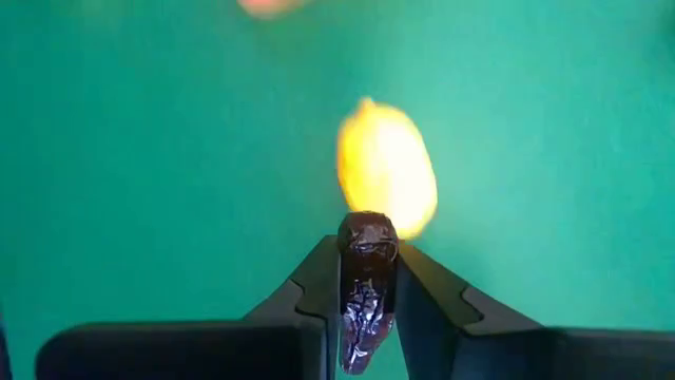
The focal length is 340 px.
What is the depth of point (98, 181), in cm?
23.2
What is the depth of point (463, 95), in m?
0.20
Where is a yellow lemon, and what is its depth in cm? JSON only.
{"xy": [385, 170], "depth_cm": 16.6}
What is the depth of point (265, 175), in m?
0.22
